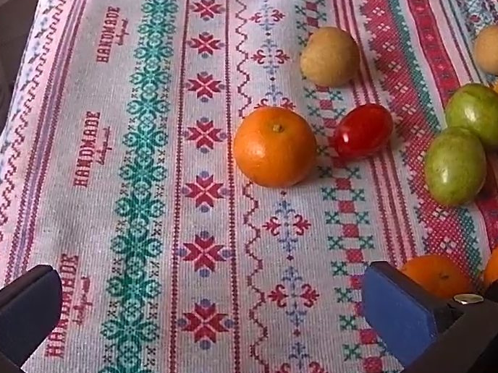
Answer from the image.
If the tomato at (365, 129) were stacked directly on top of the green fruit at (453, 162), which way would the tomato at (365, 129) have to shift sideways in the image: right or left? -> right
Camera's view: is leftward or rightward the way to push the green fruit at (453, 162) so it ends up touching the tomato at (365, 129)? -> leftward
